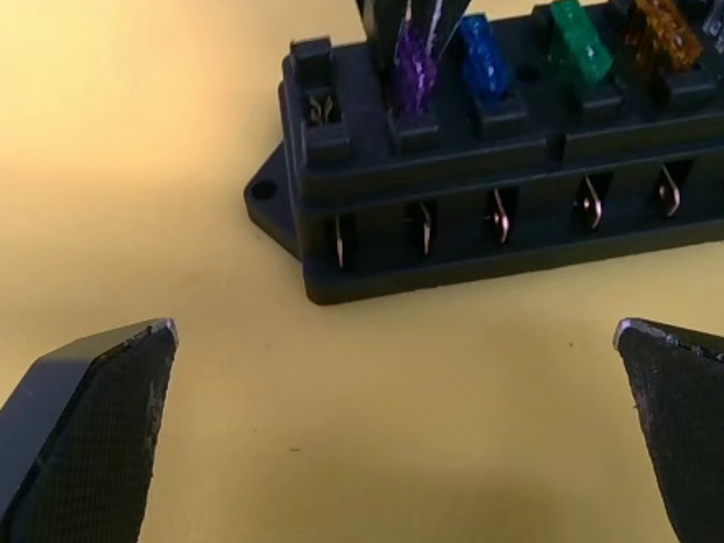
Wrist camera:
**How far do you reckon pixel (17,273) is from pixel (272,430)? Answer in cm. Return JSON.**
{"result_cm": 7.3}

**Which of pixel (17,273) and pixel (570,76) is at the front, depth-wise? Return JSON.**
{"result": "pixel (570,76)"}

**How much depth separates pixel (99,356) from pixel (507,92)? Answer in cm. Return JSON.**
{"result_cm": 4.9}

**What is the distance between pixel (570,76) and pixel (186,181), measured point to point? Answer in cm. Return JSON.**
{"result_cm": 9.0}

